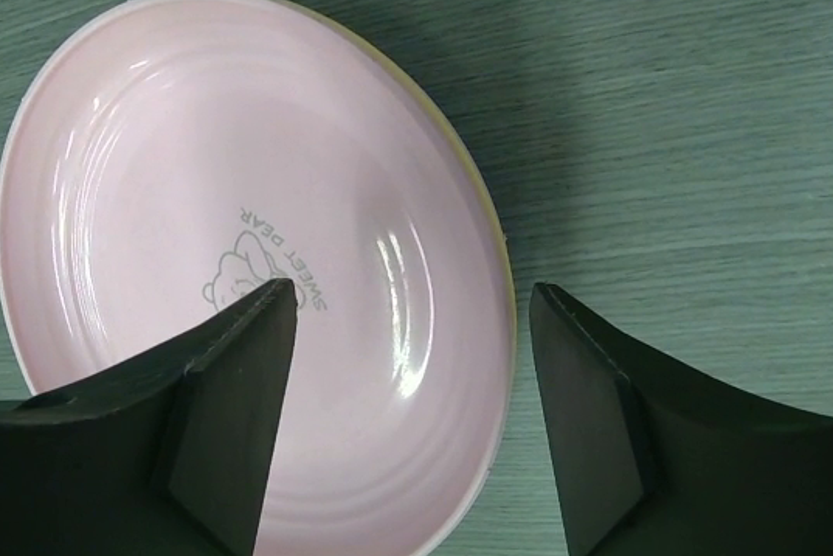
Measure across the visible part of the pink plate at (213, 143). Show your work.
Physical size: about 18.6 cm
Opposite edges: (40, 70), (485, 475)
Size in pixels = sqrt((485 - 40)^2 + (475 - 70)^2) = 602 px
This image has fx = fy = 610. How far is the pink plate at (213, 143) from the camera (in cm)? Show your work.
Distance = focal length * physical size / size in pixels = 610 * 18.6 / 602 = 18.8 cm
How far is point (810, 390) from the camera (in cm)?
19.1
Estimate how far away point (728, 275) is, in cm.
19.1
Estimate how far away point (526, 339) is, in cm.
21.4
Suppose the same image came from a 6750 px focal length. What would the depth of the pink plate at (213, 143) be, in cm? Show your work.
Distance = focal length * physical size / size in pixels = 6750 * 18.6 / 602 = 208.6 cm
